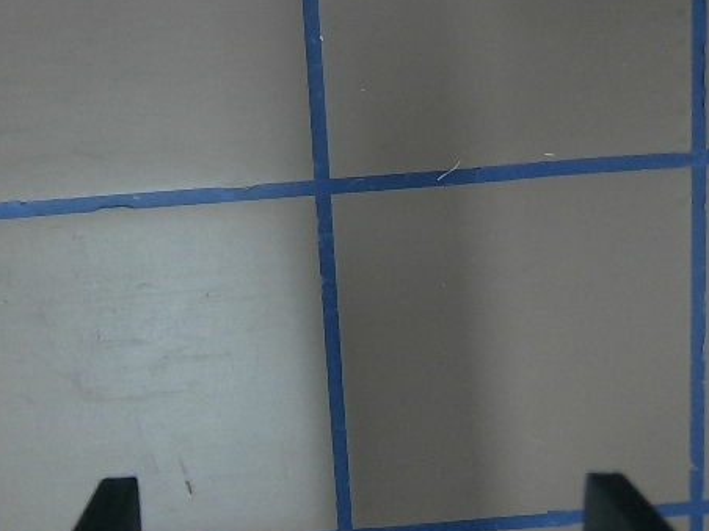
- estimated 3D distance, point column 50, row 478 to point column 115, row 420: 2.4 inches
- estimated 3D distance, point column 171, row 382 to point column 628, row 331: 11.9 inches
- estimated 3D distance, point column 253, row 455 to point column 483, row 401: 6.2 inches
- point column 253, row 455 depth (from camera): 19.2 inches
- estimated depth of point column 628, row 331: 19.4 inches
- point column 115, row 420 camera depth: 18.8 inches
